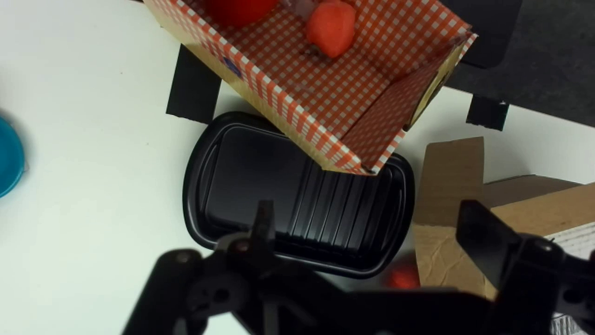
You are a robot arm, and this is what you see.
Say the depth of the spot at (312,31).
roughly 34.7 cm
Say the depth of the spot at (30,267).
roughly 38.7 cm
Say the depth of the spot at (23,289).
roughly 39.0 cm
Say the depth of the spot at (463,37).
roughly 31.1 cm
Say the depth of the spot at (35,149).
roughly 36.7 cm
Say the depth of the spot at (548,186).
roughly 34.2 cm
